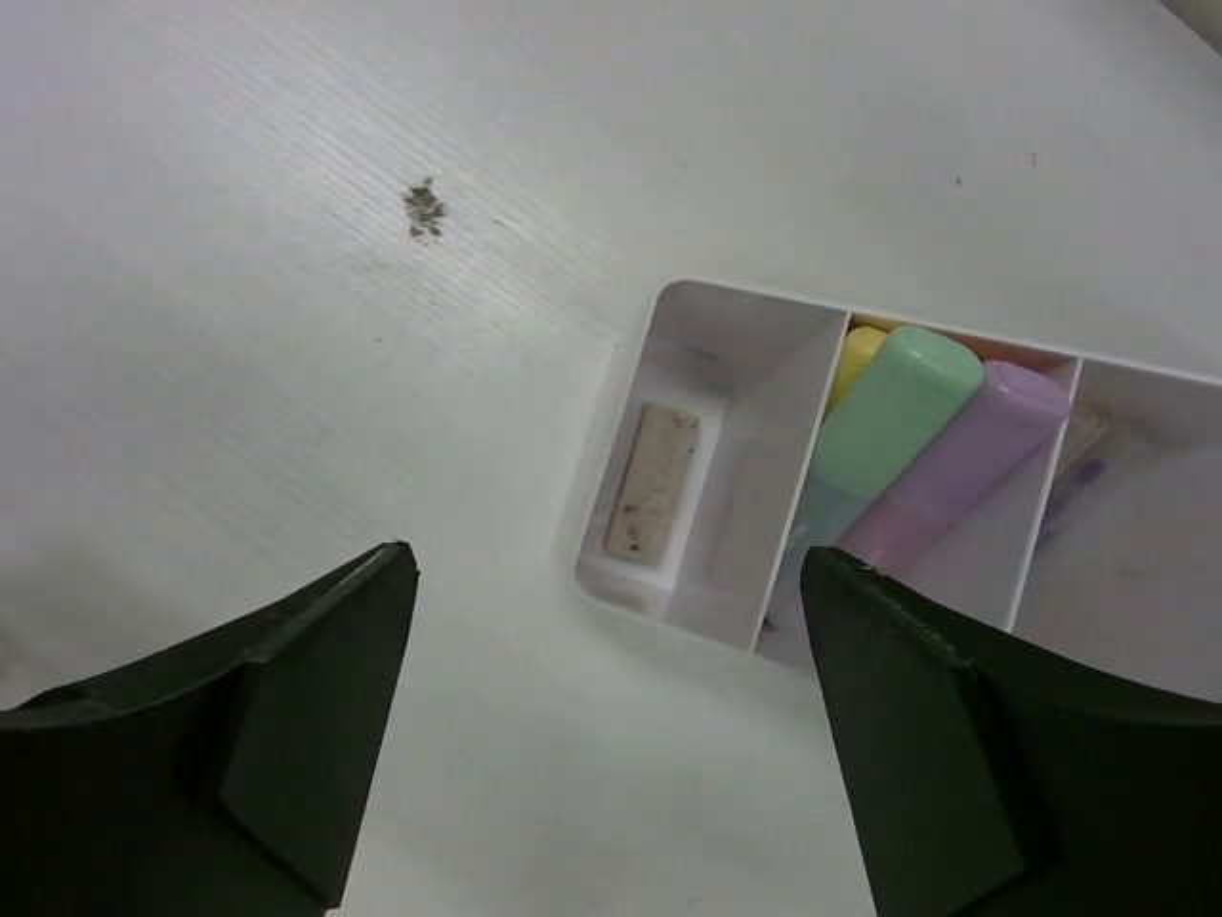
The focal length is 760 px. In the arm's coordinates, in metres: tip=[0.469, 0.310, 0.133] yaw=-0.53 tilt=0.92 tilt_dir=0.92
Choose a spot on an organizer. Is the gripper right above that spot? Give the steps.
Organizer: pixel (1117, 593)
Spot straight below the gripper: (558, 532)
Offset right in the image ≈ 0.145 m
Offset up in the image ≈ -0.014 m
Image right, in the arm's axes = (cos(yaw), sin(yaw)) = (cos(-0.53), sin(-0.53)) = (0.863, -0.506)
Image up, in the arm's axes = (-sin(yaw), cos(yaw)) = (0.506, 0.863)
Move = offset right · image right + offset up · image up = 0.145 · (0.863, -0.506) + (-0.014) · (0.506, 0.863) = (0.118, -0.085) m
Target = tip + move = (0.469, 0.310) + (0.118, -0.085) = (0.587, 0.225) m
Distance to move = √(0.118² + (-0.085)²) = 0.145 m
Lined up (within 0.02 m)? 0.145 ≥ 0.02, so no
